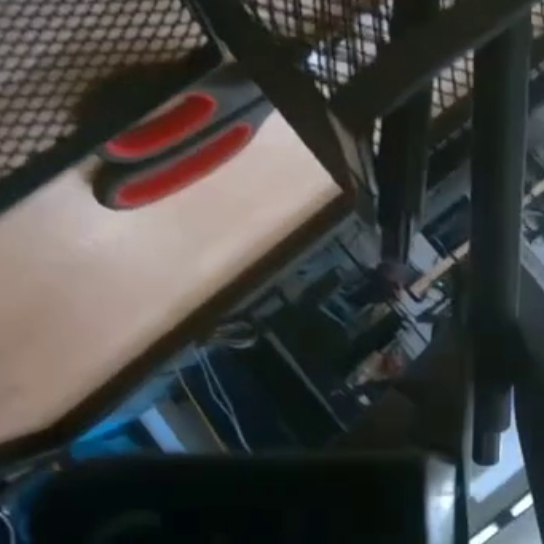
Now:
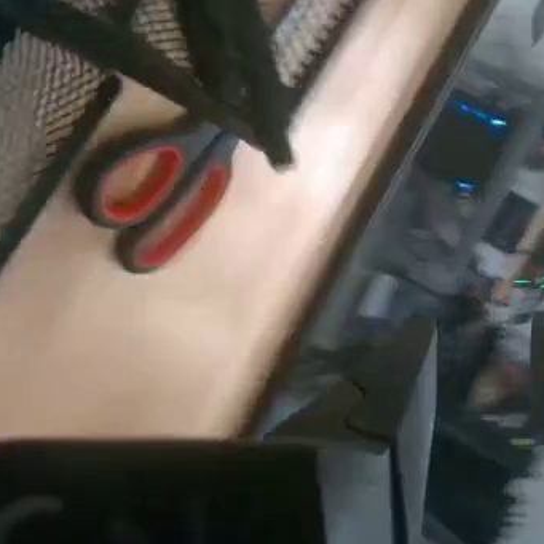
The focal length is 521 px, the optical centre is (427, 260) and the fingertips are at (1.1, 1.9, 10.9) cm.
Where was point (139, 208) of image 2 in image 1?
[141, 147]
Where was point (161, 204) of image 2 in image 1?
[169, 149]
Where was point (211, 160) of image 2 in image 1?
[241, 118]
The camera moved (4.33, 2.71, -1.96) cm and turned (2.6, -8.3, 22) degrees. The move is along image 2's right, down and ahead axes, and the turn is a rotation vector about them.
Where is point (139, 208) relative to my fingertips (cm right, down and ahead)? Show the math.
In image 1: (141, 147)
Lens distortion: small
Without the rotation = (141, 147) rotated by (-2.6, 8.3, -22) degrees = (217, 271)
Shift in x = 217 - 139 = 78 px
Pixels from centre = 217 - 427 = -210 px
Depth = (focal length × move right - pixels from centre × move ahead) / shift = (521 × 4.33 - (-210) × (-1.96)) / 78 = (2255.93 - 411.6) / 78 = 1844.33 / 78 = 23.6 cm
Right of the camera = (x - centre x) × depth / focal length = (139 - 427) × 23.6 / 521 = -13.0 cm
Down from the camera = (y - centre y) × depth / focal length = (208 - 260) × 23.6 / 521 = -2.4 cm
From the fingertips = (right, down, depth) - fingertips = (-13.0, -2.4, 23.6) - (1.1, 1.9, 10.9) = (-14.1, -4.3, 12.7) cm
Between the fingers? no
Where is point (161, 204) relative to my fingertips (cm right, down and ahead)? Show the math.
In image 1: (169, 149)
Lens distortion: small
Without the rotation = (169, 149) rotated by (-2.6, 8.3, -22) degrees = (240, 263)
Shift in x = 240 - 161 = 79 px
Pixels from centre = 240 - 427 = -187 px
Depth = (focal length × move right - pixels from centre × move ahead) / shift = (521 × 4.33 - (-187) × (-1.96)) / 79 = (2255.93 - 366.52) / 79 = 1889.41 / 79 = 23.9 cm
Right of the camera = (x - centre x) × depth / focal length = (161 - 427) × 23.9 / 521 = -12.2 cm
Down from the camera = (y - centre y) × depth / focal length = (204 - 260) × 23.9 / 521 = -2.6 cm
From the fingertips = (right, down, depth) - fingertips = (-12.2, -2.6, 23.9) - (1.1, 1.9, 10.9) = (-13.3, -4.5, 13.0) cm
Between the fingers? no
